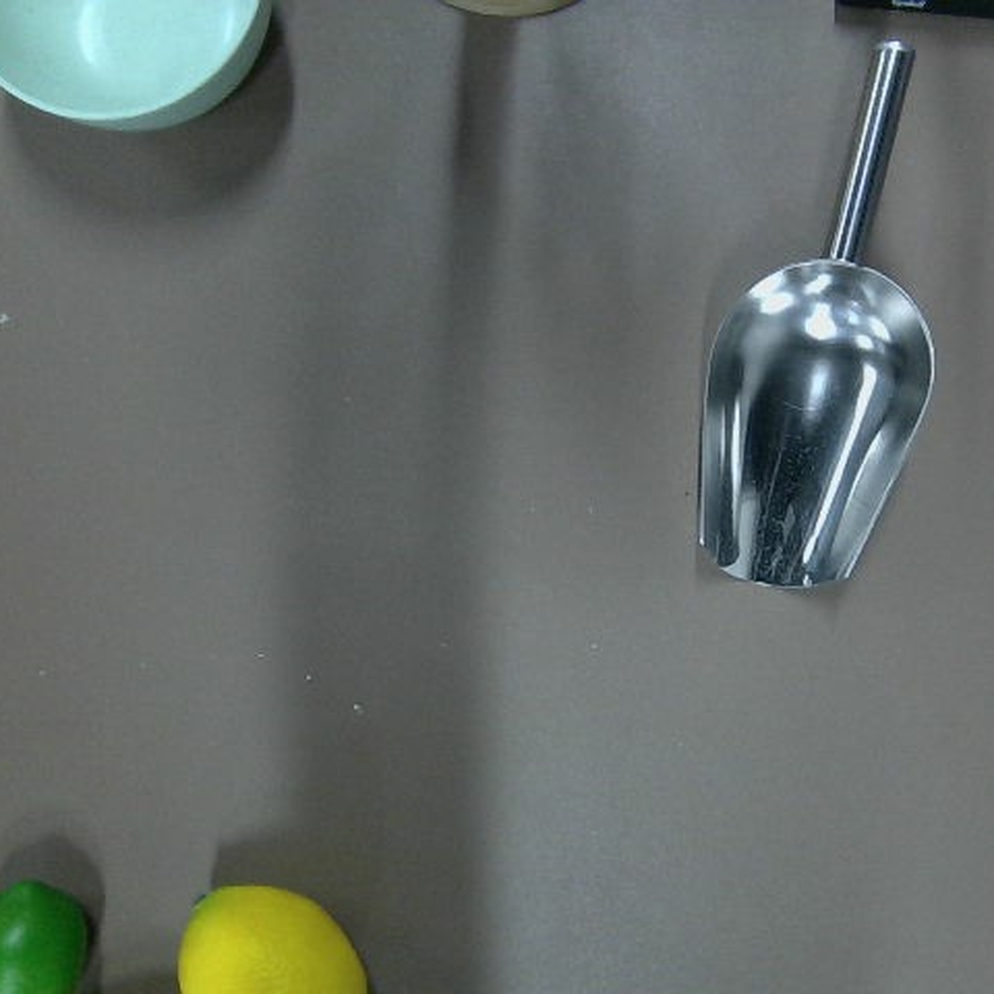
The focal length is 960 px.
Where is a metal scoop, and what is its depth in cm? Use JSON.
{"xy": [819, 377], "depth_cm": 43.0}
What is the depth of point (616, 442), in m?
0.455
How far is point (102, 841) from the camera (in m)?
0.444
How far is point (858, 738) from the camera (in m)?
0.454
